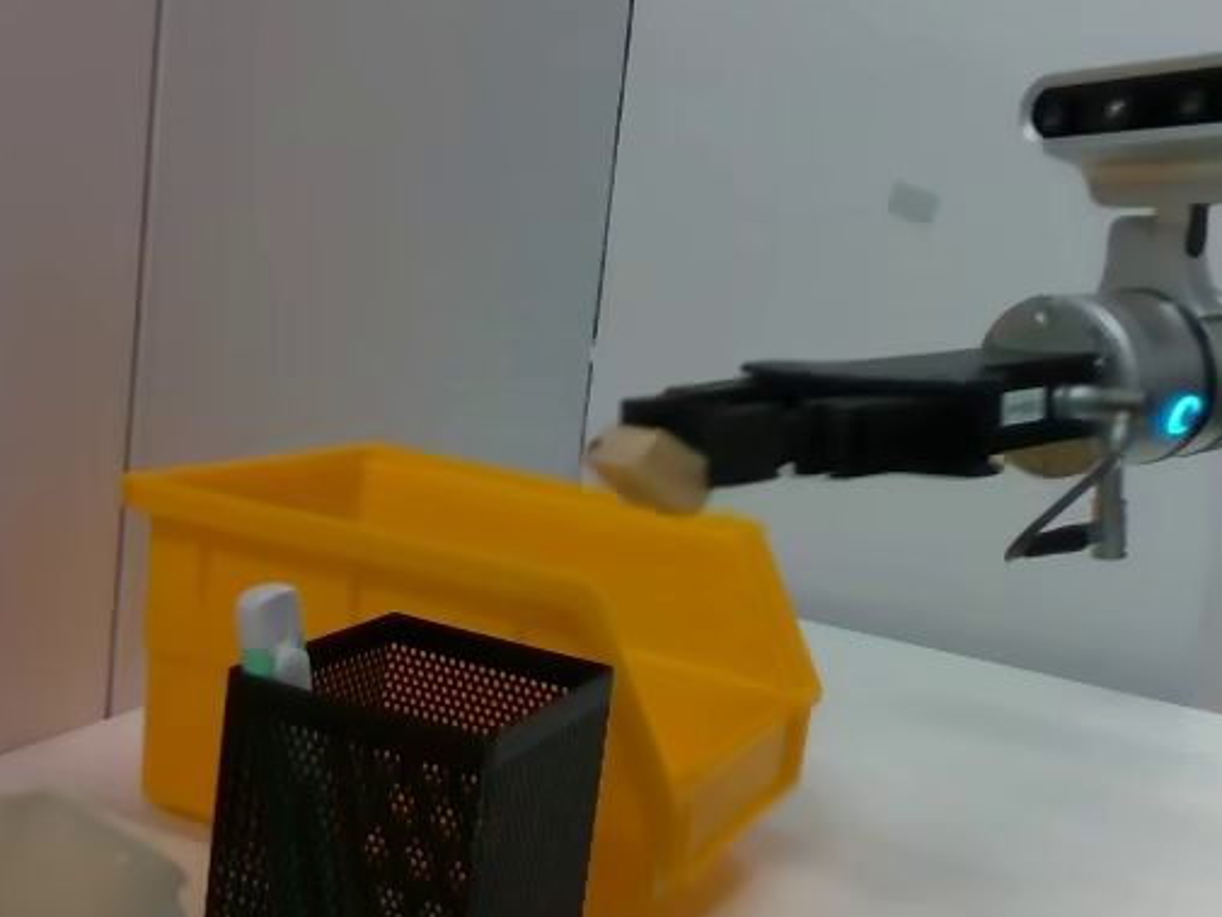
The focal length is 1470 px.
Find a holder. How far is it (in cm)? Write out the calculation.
Location: (410, 835)
Endpoints: (217, 786), (594, 831)
Apparent size = sqrt((594 - 217)^2 + (831 - 786)^2) = 380 px
Real size: about 9.6 cm
Distance from the camera = focal length * real size / apparent size = 1470 * 9.6 / 380 = 37.1 cm
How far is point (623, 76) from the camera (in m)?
0.94
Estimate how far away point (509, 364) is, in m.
0.86
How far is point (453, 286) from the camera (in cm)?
79.6
